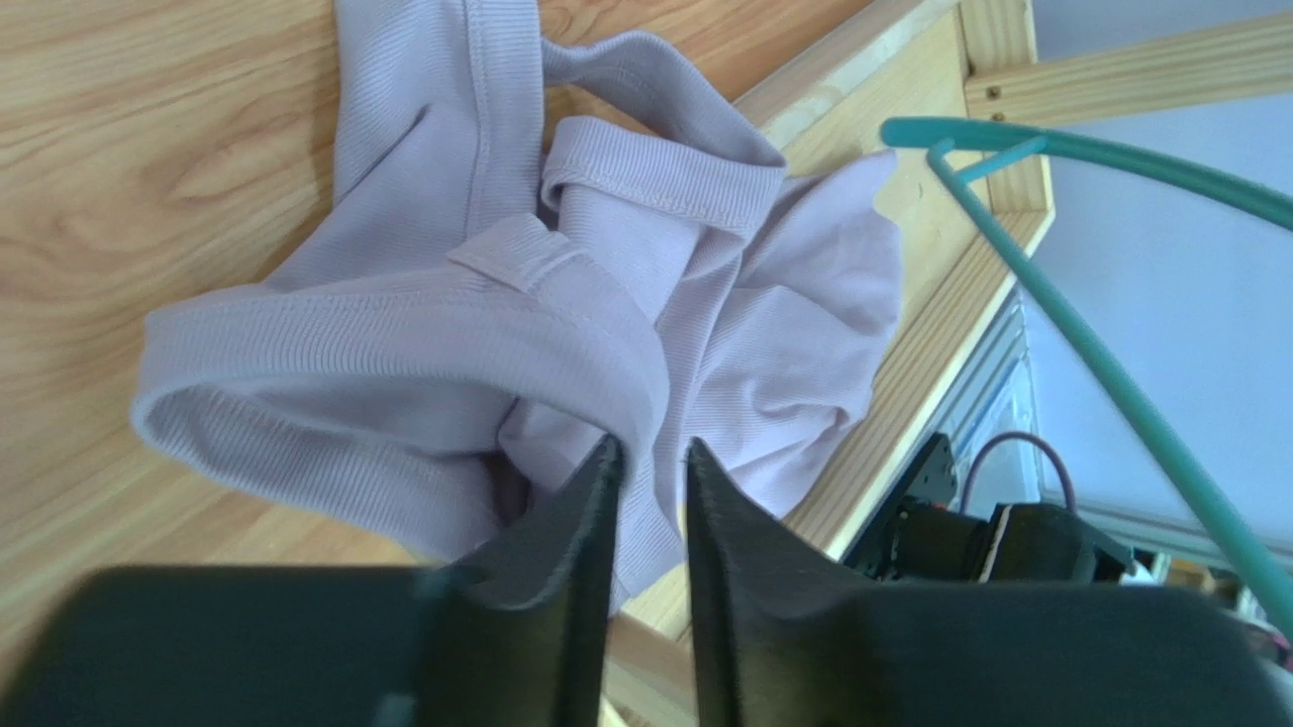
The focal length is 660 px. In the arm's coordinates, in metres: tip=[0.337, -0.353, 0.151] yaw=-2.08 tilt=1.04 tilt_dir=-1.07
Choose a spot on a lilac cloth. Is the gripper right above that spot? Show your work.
Lilac cloth: pixel (527, 319)
Going straight down, the gripper lands at: (483, 416)
Error right in the image ≈ -0.019 m (measured parallel to the ground, though from here the point appears right of the landing spot)
Error up in the image ≈ 0.030 m
Image right, in the arm's axes = (cos(yaw), sin(yaw)) = (cos(-2.08), sin(-2.08)) = (-0.487, -0.873)
Image up, in the arm's axes = (-sin(yaw), cos(yaw)) = (0.873, -0.487)
Move = error right × image right + error up × image up = -0.019 × (-0.487, -0.873) + 0.030 × (0.873, -0.487) = (0.035, 0.002) m
Target = tip + move = (0.337, -0.353) + (0.035, 0.002) = (0.372, -0.351) m
Distance to move = √(0.035² + 0.002²) = 0.035 m
Lined up (within 0.02 m)? 0.035 ≥ 0.02, so no
